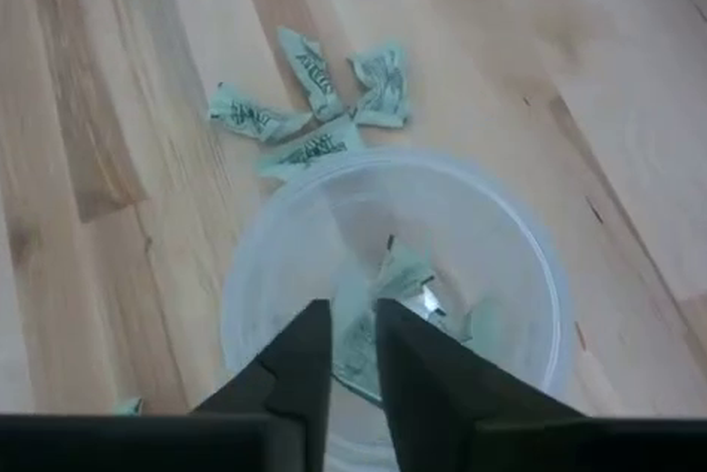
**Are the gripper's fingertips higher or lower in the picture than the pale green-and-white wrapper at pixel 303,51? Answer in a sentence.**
The gripper's fingertips are lower in the picture.

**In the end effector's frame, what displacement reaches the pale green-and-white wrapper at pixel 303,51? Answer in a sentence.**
Along the gripper's own axes, the pale green-and-white wrapper at pixel 303,51 is offset from the fingertips by 0.013 m to the left, 0.056 m up and 0.182 m forward.

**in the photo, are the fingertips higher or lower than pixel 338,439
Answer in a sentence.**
The fingertips are higher in the photo.

